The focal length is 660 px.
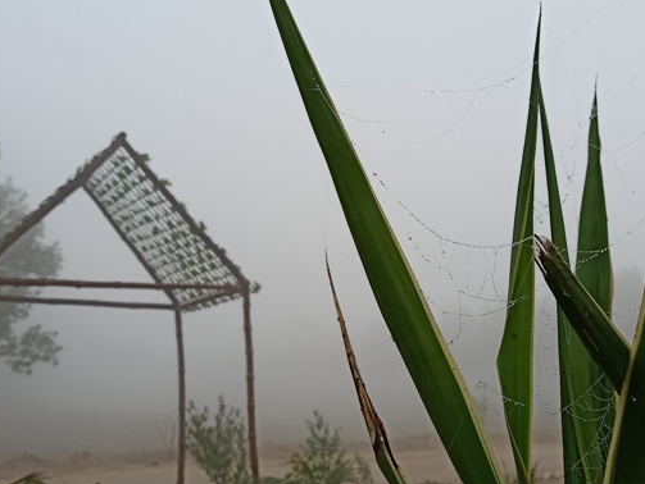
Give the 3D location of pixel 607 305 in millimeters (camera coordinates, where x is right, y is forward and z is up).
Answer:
(190, 437, -42)

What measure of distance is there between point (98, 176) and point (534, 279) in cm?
227

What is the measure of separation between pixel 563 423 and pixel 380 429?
177mm

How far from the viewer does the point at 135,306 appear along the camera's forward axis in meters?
2.51

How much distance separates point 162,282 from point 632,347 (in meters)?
2.56

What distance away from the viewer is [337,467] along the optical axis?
2.20 m

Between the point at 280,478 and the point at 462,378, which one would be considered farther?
the point at 280,478

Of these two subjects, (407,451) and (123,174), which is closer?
(407,451)

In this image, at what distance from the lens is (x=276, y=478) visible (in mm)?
2310

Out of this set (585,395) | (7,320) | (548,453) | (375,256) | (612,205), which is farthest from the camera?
(7,320)

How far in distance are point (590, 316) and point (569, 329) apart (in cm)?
19

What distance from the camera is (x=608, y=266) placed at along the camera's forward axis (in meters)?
0.43

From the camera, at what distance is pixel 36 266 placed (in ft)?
8.21

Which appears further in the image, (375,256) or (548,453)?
(548,453)

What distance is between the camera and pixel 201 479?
2372mm

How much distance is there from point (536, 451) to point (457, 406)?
192 cm

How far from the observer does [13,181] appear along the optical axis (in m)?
2.48

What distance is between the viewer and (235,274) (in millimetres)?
2411

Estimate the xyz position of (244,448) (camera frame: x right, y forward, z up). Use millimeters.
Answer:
(-279, 2350, -739)

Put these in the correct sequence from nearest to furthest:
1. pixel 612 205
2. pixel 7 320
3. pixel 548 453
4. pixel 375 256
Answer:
pixel 375 256 → pixel 612 205 → pixel 548 453 → pixel 7 320

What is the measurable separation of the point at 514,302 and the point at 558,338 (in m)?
0.05

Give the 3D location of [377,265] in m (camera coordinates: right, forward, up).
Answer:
(0.02, 0.27, -0.01)

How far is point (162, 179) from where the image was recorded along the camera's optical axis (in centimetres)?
243
